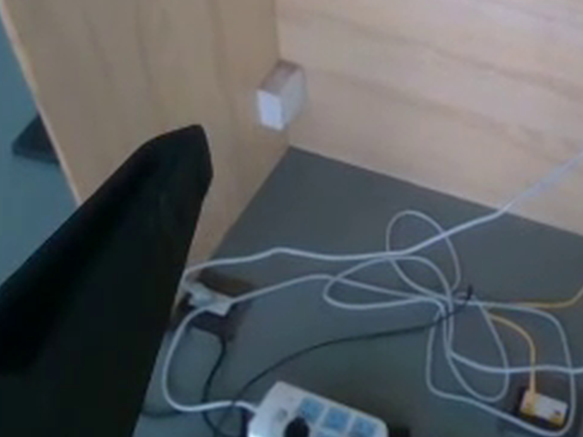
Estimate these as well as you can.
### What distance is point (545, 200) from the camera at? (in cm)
126 cm

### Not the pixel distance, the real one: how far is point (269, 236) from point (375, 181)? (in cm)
20 cm

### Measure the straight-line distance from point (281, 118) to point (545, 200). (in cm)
45 cm

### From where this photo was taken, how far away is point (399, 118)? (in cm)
128 cm

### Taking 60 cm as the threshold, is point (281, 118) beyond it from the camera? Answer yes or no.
yes

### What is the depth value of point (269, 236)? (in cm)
135 cm

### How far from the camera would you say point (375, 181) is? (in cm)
139 cm

